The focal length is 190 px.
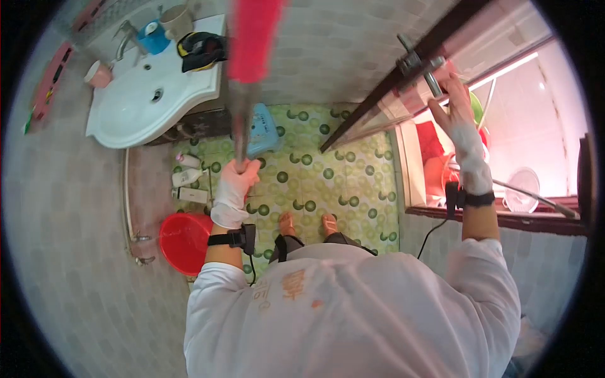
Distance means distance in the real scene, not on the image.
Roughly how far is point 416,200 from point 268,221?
1066 millimetres

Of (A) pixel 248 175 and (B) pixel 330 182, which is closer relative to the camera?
(A) pixel 248 175

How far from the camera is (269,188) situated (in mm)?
1242

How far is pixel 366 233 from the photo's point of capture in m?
1.270

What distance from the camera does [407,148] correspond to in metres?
1.230

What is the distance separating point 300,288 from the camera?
0.219 meters

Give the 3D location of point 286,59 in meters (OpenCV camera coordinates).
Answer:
(-0.056, -0.618, 0.819)

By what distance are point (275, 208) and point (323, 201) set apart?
0.315 metres

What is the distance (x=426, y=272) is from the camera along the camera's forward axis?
19.3cm

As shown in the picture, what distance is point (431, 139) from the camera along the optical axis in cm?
142.7

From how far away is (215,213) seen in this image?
379mm

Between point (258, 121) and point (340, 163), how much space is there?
607 millimetres

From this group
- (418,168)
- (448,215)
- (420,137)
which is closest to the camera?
(448,215)

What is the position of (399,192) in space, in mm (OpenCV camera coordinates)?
(741, 66, 1268)

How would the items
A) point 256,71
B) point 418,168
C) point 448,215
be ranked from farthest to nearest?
point 418,168
point 256,71
point 448,215

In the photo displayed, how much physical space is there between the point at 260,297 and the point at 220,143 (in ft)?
3.875

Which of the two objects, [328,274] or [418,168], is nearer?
[328,274]

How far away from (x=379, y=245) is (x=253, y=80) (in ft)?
4.457

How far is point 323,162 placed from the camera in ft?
4.156

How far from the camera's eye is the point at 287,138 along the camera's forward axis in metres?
1.238

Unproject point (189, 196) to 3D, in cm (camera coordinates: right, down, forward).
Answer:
(-75.7, 9.2, 119.6)

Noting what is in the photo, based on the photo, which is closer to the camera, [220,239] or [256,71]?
[220,239]

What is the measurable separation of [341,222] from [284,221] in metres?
0.386
